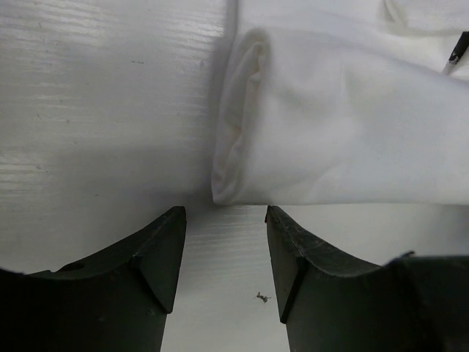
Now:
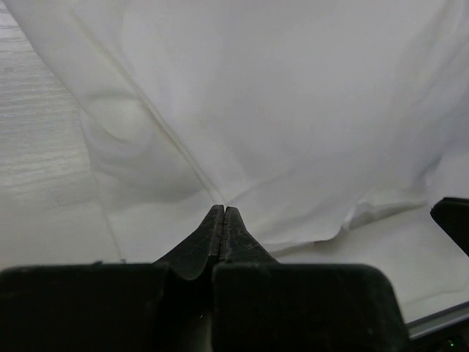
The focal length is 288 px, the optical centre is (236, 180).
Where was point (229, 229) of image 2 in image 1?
on the gripper
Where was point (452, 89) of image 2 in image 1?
out of view
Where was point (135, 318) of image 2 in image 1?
on the gripper
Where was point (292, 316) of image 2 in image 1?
on the gripper
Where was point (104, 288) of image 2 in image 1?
on the gripper
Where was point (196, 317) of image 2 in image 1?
on the gripper
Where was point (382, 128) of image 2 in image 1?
out of view
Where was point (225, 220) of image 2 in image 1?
on the gripper
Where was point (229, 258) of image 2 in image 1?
on the gripper
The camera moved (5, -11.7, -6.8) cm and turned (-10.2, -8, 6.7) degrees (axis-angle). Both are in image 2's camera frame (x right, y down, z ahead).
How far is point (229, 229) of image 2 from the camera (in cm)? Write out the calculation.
Same point in image 1: it moves with the camera, so can't triangulate
Estimated depth ≈ 10.6 cm
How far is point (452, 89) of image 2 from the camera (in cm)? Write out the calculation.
Same point in image 1: out of view, so can't triangulate
Estimated depth ≈ 19.1 cm
